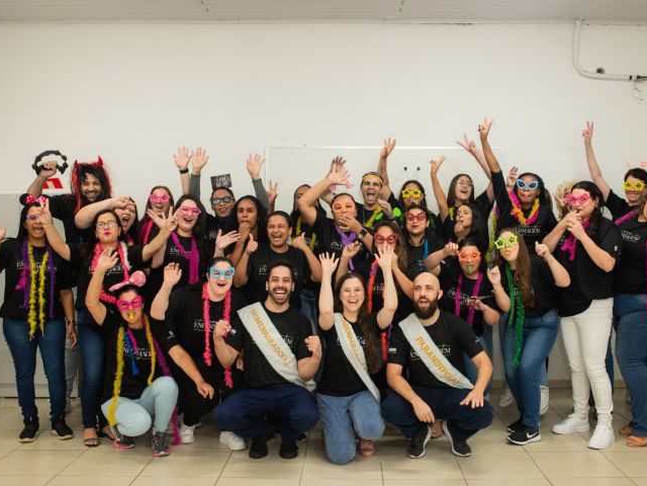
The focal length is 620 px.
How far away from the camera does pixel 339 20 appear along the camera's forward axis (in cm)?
498

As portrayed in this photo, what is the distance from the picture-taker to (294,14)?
4878 mm

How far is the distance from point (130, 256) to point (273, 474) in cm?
153

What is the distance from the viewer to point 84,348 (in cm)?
374

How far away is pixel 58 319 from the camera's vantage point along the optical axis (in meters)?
3.83

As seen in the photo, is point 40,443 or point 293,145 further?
point 293,145

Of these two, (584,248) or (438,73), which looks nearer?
(584,248)

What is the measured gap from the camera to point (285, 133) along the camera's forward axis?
5005 mm

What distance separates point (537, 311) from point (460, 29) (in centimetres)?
250

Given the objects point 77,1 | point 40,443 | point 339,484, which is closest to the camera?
point 339,484

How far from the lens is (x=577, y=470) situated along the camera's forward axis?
3.27 meters

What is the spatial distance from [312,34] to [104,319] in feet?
9.17

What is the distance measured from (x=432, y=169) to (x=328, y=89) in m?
1.10

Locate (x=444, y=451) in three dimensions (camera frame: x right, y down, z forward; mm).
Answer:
(705, 1211, 3591)

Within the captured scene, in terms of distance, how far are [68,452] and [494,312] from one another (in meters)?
2.64

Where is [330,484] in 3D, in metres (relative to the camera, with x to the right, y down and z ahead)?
(0.03, 1.23, 3.15)

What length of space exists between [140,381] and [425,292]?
1.75 m

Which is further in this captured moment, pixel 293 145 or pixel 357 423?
pixel 293 145

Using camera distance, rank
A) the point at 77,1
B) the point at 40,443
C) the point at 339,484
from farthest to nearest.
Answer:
the point at 77,1 → the point at 40,443 → the point at 339,484

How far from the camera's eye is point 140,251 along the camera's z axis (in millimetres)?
3777

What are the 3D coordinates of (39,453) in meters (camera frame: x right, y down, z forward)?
(-1.65, 1.22, 3.64)

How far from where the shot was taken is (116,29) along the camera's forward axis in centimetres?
504

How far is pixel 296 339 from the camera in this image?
356 centimetres
